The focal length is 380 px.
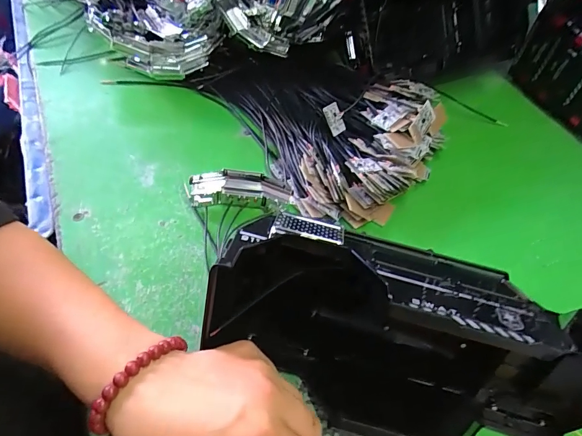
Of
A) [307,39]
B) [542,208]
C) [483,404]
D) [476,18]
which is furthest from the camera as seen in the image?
[476,18]

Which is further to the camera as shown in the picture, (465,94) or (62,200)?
(465,94)

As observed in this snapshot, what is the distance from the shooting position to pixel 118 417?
0.660 feet

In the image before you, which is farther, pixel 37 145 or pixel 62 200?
pixel 37 145

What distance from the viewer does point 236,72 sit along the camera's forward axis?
1.647 feet

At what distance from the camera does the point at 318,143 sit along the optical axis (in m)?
0.431

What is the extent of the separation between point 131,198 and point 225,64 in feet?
0.778

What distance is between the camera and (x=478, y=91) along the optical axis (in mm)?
553

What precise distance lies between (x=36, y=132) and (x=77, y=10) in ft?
0.772

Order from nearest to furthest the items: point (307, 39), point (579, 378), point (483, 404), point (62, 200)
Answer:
point (579, 378), point (483, 404), point (62, 200), point (307, 39)

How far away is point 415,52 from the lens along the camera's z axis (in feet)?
1.717

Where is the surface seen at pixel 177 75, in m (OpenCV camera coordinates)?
(-0.144, -0.181, 0.483)

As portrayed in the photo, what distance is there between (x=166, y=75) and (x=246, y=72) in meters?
0.102

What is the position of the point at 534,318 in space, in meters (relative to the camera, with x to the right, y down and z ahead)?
(0.147, 0.060, 0.230)

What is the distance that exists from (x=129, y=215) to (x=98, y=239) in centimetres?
3.7

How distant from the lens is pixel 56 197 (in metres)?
0.374

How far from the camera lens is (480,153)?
1.531 ft

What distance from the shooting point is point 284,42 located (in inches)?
19.76

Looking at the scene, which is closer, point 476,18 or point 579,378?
point 579,378

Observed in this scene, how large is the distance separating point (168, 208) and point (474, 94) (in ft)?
1.479

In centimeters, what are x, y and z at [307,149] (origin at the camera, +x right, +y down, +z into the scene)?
(1.7, -7.3, 40.9)

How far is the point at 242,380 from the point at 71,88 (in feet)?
1.483

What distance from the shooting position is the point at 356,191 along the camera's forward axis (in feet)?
1.299
